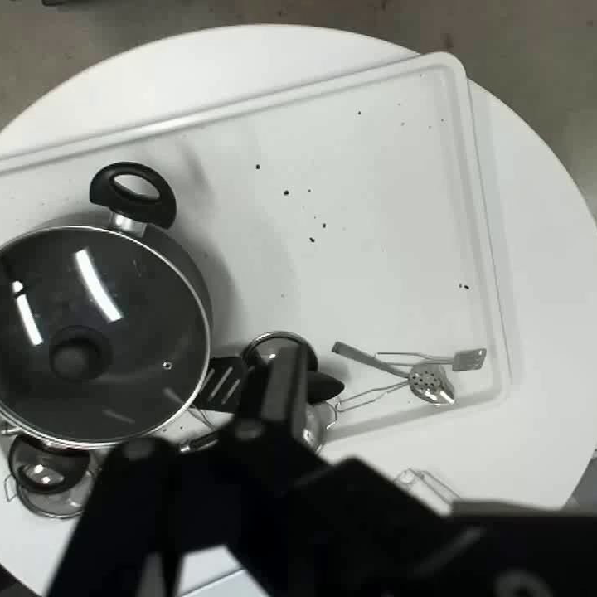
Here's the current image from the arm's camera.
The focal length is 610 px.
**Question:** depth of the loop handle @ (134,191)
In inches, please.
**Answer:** 24.5 in, roughly.

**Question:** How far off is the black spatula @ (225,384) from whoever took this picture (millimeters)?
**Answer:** The camera is 737 mm from the black spatula @ (225,384).

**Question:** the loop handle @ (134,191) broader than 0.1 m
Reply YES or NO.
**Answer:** NO.

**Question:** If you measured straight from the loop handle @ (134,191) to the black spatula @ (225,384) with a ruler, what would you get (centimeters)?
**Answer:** About 25.1 cm.

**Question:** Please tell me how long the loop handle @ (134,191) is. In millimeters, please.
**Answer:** I'd say 82 mm.

